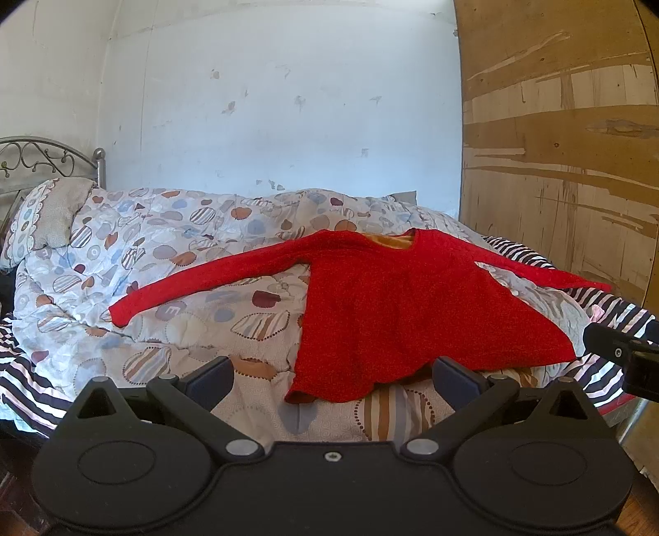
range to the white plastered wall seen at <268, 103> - 1.51 m
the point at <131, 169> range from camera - 1.55 m
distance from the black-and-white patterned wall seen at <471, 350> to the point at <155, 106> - no black-and-white patterned wall in this image
